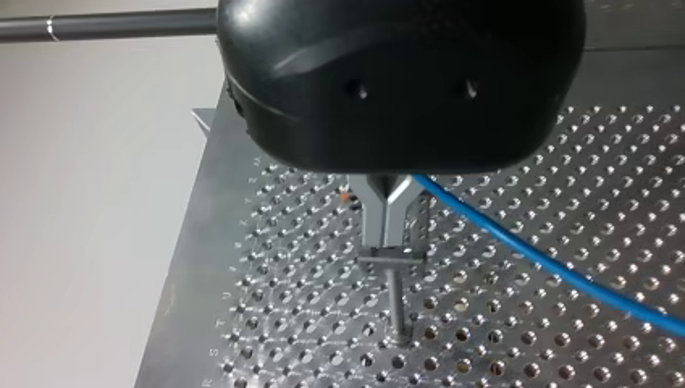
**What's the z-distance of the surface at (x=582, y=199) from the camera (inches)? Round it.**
14 inches

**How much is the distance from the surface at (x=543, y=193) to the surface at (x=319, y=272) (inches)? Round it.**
7 inches

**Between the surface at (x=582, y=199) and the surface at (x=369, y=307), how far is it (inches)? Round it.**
7 inches

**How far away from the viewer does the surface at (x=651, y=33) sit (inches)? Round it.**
17 inches

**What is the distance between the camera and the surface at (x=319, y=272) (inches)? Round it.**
14 inches

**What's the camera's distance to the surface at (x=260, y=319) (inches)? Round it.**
13 inches

